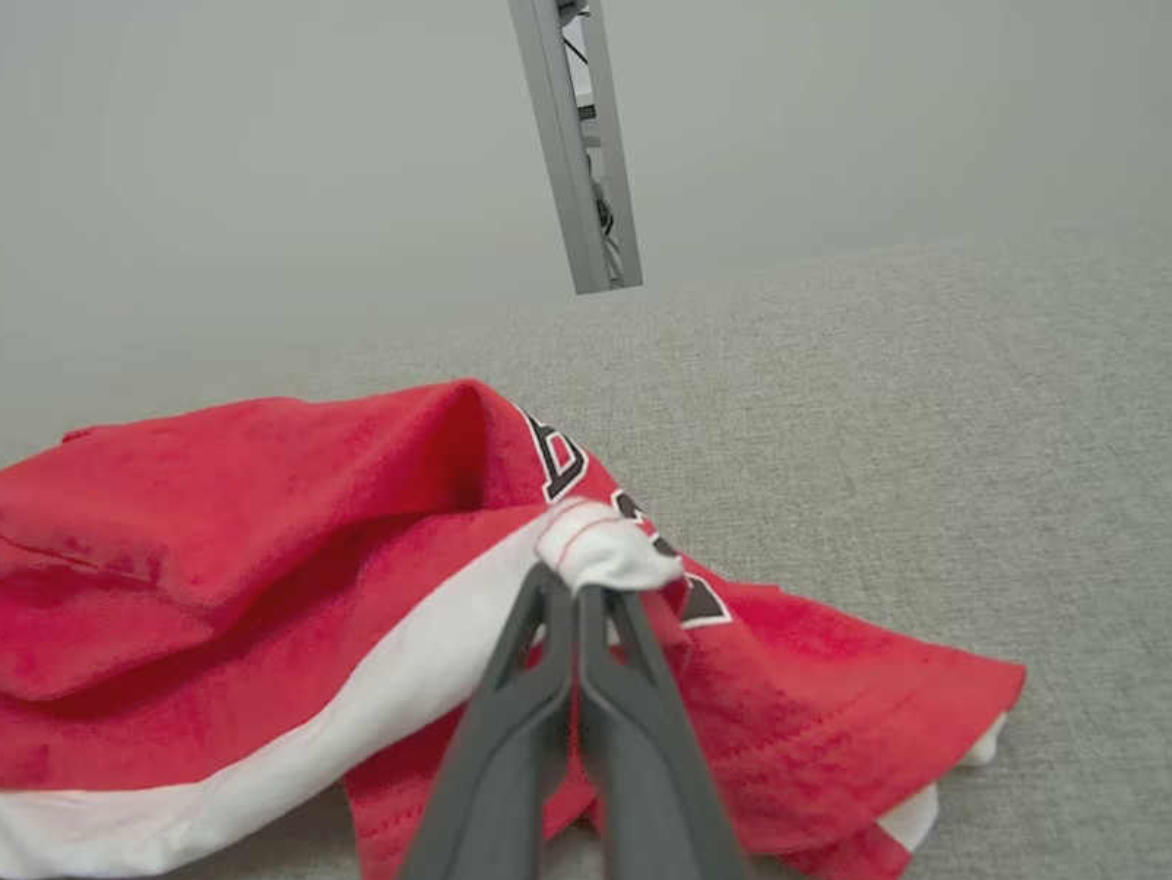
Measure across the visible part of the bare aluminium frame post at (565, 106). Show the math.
Real span ~ 6.7 cm
Edge pixels: (535, 112), (614, 99)
Span in the image = sqrt((614 - 535)**2 + (112 - 99)**2) = 80 px
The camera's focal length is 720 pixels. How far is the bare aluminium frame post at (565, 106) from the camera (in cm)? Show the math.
Depth = focal length * real span / span in the image = 720 * 6.7 / 80 = 60.3 cm
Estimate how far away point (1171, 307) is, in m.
0.262
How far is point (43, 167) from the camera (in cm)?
65.8
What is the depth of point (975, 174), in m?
0.598
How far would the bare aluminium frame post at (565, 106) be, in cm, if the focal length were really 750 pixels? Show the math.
Depth = focal length * real span / span in the image = 750 * 6.7 / 80 = 62.8 cm
